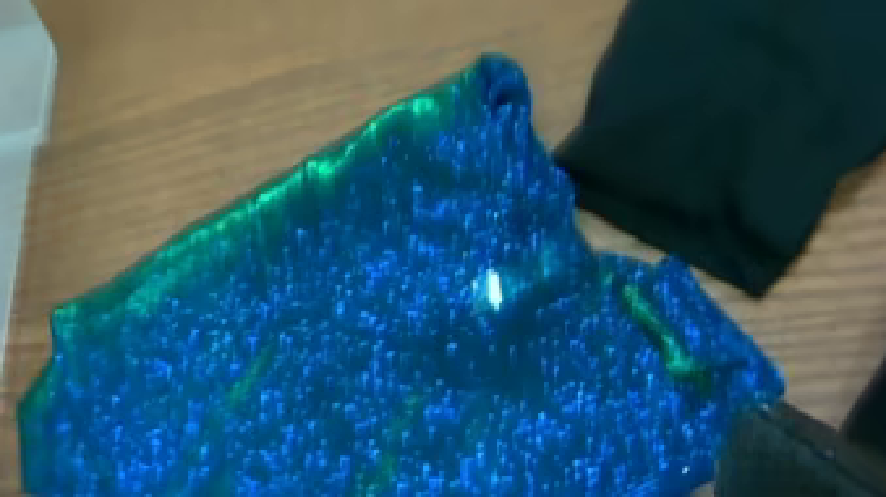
The cloth at (x=808, y=22) right of the gripper? Reply YES or NO.
=> YES
Need depth of the cloth at (x=808, y=22) from the camera. I need it in metres. No need to be exact.
=> ~0.36 meters
